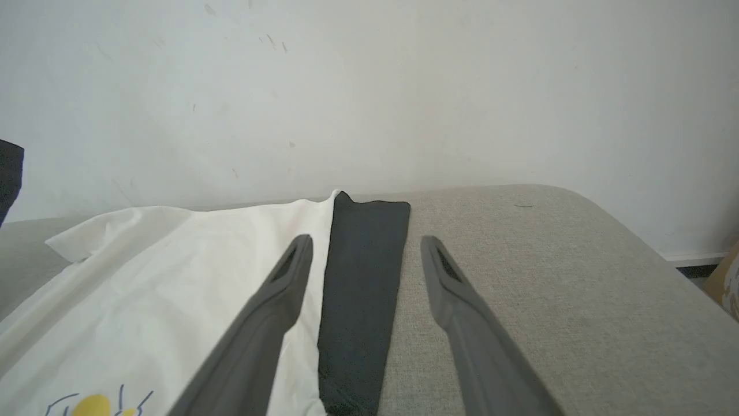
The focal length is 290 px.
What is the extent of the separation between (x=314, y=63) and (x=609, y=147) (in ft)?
1.73

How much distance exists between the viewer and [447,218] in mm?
339

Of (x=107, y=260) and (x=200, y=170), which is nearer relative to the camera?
(x=107, y=260)

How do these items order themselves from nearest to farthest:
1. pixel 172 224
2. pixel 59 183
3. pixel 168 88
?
pixel 172 224, pixel 168 88, pixel 59 183

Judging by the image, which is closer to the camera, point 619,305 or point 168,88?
point 619,305

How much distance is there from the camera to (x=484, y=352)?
6.6 centimetres

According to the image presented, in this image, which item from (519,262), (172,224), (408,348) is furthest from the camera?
(172,224)

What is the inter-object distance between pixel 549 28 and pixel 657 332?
1.343ft

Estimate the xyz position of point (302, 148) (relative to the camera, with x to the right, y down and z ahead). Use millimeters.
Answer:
(-116, -109, 516)

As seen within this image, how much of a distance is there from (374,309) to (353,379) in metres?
0.06

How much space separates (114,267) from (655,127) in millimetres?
806

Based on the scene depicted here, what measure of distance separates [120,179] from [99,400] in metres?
0.54

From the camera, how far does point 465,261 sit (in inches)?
10.60

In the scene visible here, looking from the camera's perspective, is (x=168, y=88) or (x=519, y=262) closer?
(x=519, y=262)

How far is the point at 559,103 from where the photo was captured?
0.46m

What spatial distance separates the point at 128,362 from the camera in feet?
0.65

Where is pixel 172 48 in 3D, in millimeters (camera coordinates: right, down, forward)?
(-303, -250, 433)

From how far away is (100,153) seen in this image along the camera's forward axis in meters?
0.54

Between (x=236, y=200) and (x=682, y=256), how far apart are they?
98.6 cm

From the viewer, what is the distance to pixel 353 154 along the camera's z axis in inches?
20.43

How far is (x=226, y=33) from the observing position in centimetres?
42.0

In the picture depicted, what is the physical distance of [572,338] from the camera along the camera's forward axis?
0.20 m

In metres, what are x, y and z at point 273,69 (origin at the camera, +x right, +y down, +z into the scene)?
(-0.148, -0.219, 0.446)
